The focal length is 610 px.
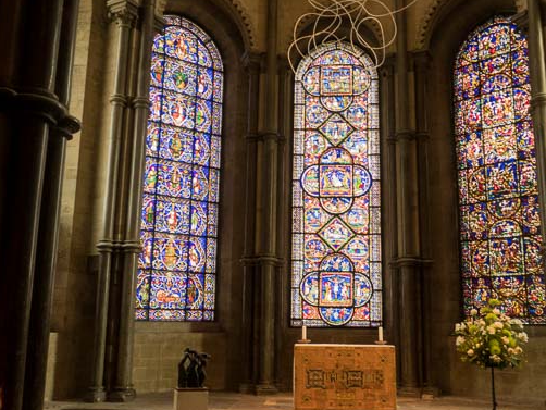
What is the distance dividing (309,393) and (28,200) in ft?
20.0

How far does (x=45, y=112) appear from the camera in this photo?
16.0 ft

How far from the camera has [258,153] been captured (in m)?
13.2

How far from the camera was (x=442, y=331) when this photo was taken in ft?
40.8

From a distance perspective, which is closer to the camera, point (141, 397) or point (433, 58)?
point (141, 397)

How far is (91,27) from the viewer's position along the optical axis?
11691mm

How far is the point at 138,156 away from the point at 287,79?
4.23m

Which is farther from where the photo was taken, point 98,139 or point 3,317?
point 98,139

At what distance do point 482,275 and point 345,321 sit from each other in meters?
2.94

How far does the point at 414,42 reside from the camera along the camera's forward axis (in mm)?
13356

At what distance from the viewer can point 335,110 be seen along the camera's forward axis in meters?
13.9

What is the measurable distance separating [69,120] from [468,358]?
5.56 meters

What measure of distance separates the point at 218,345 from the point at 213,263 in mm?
1720

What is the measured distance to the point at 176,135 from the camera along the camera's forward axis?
13098 millimetres

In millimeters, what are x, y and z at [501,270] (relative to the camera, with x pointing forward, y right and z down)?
(12021, 4522, 1289)

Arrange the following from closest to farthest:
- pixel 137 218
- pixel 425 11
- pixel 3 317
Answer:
pixel 3 317, pixel 137 218, pixel 425 11

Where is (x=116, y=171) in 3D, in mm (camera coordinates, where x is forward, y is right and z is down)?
(11114, -2807, -606)

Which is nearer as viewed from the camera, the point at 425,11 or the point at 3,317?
the point at 3,317

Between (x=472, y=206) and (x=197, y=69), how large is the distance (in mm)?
6689

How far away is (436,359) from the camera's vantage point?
12298 millimetres

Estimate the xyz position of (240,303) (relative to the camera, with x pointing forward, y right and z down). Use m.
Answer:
(12.92, -0.68, 2.09)

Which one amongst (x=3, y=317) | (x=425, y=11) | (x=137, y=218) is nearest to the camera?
(x=3, y=317)

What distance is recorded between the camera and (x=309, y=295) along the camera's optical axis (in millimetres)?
13022
